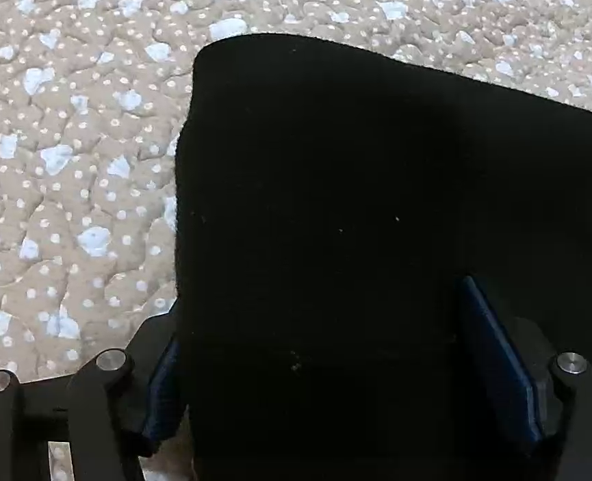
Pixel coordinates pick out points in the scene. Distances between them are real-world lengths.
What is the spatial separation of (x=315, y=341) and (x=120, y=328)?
0.07 m

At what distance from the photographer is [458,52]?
20.6cm

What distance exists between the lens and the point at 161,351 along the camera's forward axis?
0.09m

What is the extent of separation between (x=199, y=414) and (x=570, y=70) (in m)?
0.29

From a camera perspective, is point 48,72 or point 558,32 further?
point 558,32

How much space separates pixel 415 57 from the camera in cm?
19.7

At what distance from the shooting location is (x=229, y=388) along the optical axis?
8.5 cm

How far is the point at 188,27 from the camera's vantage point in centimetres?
17.4

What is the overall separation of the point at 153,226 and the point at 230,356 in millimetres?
68

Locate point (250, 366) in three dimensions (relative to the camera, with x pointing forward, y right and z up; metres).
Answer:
(0.088, -0.010, -0.027)

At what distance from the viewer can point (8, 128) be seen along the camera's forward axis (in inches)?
5.48

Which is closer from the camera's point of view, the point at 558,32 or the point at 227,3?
the point at 227,3

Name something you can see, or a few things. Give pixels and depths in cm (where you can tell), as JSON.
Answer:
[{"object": "beige dotted quilt", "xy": [2, 105], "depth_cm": 14.2}, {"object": "black pants", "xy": [378, 174]}]

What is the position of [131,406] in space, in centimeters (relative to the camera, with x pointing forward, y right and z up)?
(7.3, -3.2, -3.3)

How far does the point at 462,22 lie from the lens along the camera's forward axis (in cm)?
21.5

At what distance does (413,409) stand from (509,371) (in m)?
0.03

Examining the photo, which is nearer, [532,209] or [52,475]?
[52,475]

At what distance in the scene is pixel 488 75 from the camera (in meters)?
0.21
